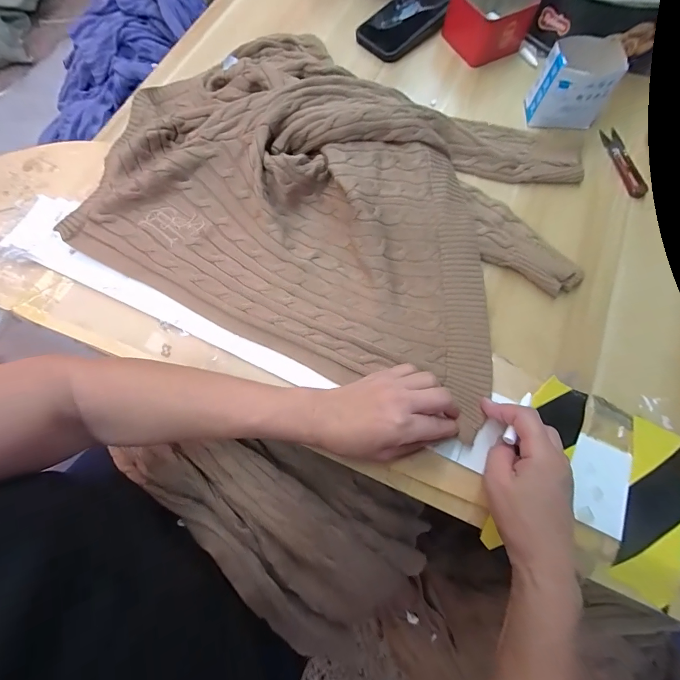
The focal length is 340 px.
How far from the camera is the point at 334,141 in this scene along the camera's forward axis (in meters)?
0.401

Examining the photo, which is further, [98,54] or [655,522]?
[98,54]

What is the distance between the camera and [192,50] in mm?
521

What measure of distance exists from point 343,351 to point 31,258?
1.221ft

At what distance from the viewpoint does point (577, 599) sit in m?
0.233

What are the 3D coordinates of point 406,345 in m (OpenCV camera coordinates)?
(0.072, 0.006, 0.368)

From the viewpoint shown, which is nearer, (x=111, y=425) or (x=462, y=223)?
(x=111, y=425)

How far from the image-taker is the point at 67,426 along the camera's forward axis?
0.244 m

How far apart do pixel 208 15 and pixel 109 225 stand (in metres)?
0.403

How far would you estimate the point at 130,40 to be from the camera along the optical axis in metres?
0.959

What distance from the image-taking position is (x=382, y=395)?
0.294 metres

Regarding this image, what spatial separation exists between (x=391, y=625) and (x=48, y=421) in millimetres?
971

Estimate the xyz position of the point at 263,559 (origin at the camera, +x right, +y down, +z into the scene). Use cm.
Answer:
(-7.5, 21.5, 33.6)

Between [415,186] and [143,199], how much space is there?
32.2 centimetres

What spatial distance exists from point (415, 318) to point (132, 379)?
0.909ft

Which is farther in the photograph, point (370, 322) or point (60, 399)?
point (370, 322)

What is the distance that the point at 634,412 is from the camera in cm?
36.0

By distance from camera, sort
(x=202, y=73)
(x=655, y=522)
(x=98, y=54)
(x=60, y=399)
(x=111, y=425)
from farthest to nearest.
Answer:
(x=98, y=54), (x=202, y=73), (x=655, y=522), (x=111, y=425), (x=60, y=399)

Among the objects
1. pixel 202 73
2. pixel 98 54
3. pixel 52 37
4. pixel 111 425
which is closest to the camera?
pixel 111 425

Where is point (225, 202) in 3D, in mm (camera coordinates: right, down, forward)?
(-139, -167, 415)

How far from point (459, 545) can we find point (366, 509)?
1.495 feet

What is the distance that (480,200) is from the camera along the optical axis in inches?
16.97

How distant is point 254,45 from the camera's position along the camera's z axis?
48.2 cm
